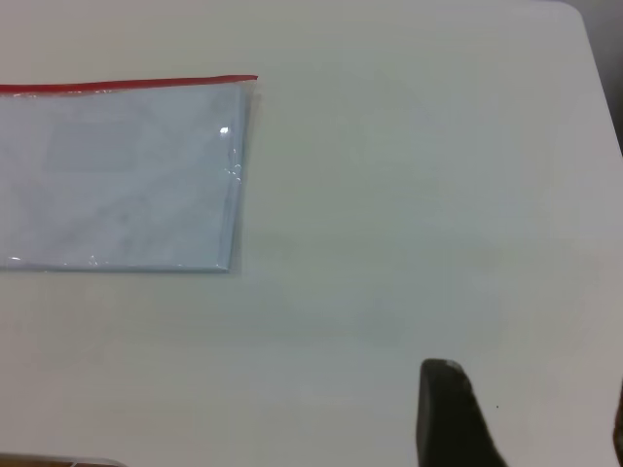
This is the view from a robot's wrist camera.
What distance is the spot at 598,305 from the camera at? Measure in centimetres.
50.5 centimetres
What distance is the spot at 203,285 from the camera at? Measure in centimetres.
52.8 centimetres
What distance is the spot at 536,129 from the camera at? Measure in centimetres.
60.6 centimetres
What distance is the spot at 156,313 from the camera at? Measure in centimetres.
51.5 centimetres
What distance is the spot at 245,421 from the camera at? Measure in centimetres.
46.4 centimetres
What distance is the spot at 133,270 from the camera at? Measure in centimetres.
53.9 centimetres
